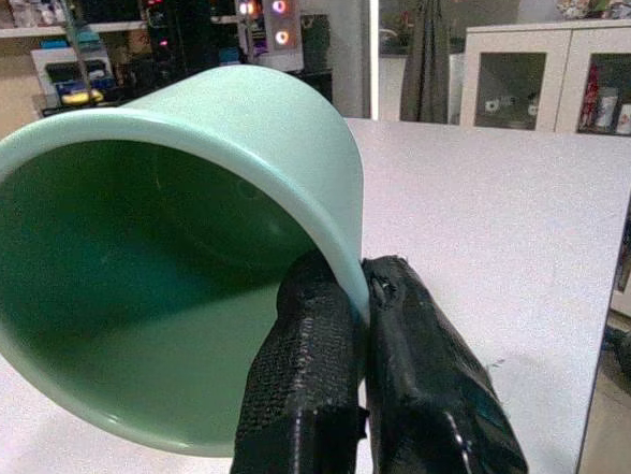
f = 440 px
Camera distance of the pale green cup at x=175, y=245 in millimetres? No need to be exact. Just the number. 141
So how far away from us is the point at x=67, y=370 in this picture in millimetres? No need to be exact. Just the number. 93
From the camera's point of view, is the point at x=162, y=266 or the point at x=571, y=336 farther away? point at x=571, y=336
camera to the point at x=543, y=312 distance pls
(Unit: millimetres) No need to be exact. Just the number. 341
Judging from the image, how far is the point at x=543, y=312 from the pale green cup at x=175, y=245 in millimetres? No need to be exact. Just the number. 305
